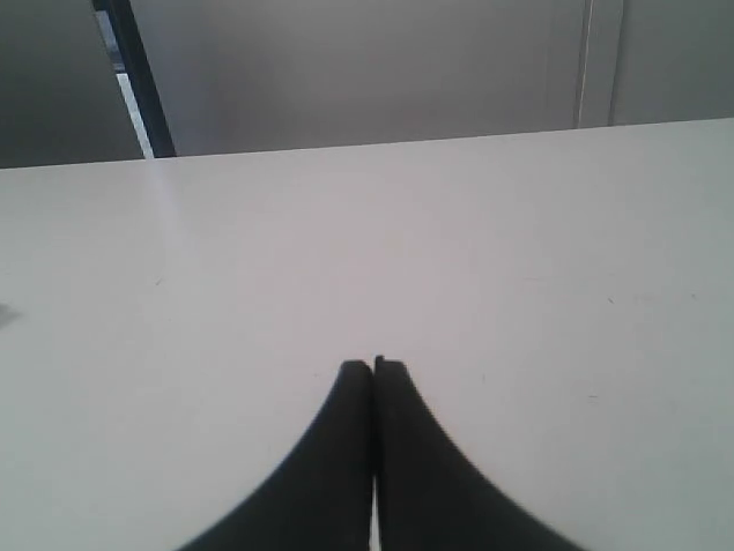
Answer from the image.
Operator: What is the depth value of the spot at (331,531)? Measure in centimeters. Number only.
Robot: 6.4
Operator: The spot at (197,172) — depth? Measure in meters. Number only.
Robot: 0.713
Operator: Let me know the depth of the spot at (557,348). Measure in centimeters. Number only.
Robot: 37.6
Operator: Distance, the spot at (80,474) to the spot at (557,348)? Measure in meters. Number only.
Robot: 0.295
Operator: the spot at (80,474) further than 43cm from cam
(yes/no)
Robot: no
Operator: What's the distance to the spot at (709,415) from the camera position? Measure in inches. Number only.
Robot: 12.6
